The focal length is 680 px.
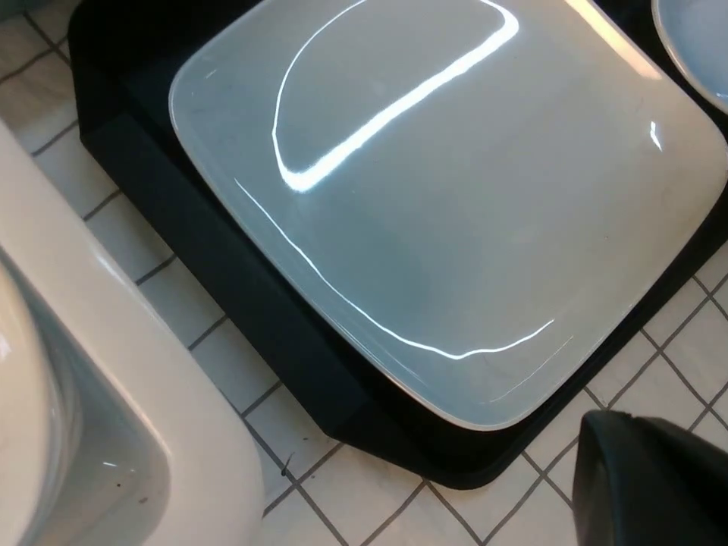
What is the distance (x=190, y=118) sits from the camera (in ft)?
1.089

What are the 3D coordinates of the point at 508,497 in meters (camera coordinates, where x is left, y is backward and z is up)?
(-0.070, -0.331, -0.109)

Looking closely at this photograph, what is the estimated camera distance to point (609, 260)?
0.365m

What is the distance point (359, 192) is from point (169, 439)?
0.197m

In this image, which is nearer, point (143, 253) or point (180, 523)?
point (180, 523)

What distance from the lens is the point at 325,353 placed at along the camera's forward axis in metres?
0.311

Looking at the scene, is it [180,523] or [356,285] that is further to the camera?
[356,285]

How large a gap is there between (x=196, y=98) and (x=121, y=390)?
0.646ft

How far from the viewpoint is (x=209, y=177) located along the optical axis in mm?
326

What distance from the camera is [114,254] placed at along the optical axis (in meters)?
0.321

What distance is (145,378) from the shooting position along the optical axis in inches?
7.04

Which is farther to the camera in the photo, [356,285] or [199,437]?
[356,285]

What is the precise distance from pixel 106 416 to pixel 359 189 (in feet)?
0.524

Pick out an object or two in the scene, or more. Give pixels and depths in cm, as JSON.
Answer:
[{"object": "plate", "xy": [449, 189], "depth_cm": 35.9}]

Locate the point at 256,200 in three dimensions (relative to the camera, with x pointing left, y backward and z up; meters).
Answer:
(0.052, -0.334, 0.035)

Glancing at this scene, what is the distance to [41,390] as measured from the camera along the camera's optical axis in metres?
0.220

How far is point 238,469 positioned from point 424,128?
0.235 m

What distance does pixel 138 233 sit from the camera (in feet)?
1.071
